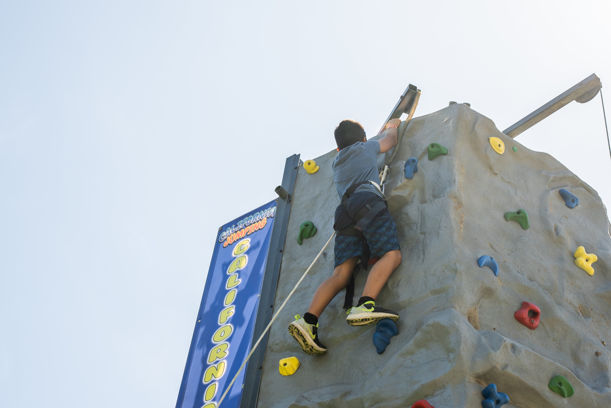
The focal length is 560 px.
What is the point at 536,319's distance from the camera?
3.53 metres

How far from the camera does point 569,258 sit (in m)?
4.19

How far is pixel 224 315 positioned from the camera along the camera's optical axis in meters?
4.80

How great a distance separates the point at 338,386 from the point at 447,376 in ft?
2.52

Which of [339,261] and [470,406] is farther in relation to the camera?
[339,261]

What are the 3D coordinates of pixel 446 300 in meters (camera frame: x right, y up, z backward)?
(0.82, -0.56, -3.26)

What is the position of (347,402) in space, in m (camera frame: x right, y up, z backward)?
(0.24, -1.15, -3.25)

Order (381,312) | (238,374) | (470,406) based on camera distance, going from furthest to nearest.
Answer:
(238,374) > (381,312) > (470,406)

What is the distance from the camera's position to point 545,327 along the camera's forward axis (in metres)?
3.61

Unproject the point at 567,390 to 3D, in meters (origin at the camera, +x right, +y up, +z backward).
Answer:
(1.49, -1.06, -3.19)

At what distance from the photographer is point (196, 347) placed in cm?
481

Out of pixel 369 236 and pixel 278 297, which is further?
pixel 278 297

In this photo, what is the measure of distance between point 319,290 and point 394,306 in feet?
1.69

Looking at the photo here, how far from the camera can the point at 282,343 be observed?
407 cm

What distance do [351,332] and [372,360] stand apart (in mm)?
307

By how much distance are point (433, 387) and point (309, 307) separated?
3.43ft

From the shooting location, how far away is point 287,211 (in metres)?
5.08

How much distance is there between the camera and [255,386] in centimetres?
395

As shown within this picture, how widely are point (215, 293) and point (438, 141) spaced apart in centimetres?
236

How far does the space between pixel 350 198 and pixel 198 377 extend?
6.60 feet

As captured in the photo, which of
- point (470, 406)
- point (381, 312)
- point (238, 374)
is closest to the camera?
point (470, 406)

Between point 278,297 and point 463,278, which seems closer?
point 463,278

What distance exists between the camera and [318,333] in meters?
3.84
